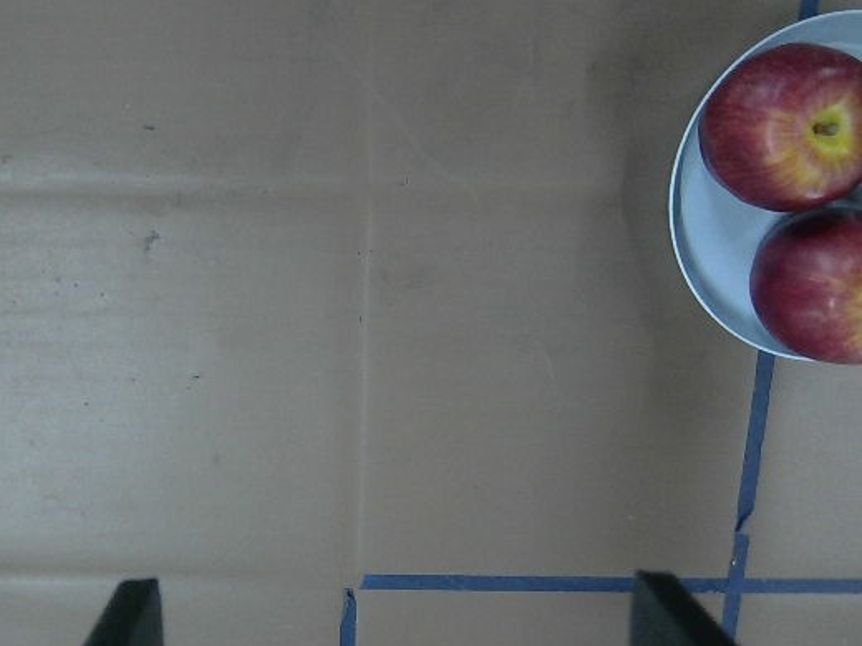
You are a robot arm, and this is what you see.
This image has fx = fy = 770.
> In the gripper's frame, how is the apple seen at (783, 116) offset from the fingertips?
0.191 m right / 0.131 m up / 0.199 m forward
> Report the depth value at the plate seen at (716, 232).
0.418 m
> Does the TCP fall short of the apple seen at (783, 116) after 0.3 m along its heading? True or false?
False
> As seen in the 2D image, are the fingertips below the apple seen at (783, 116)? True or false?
True
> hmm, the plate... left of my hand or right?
Right
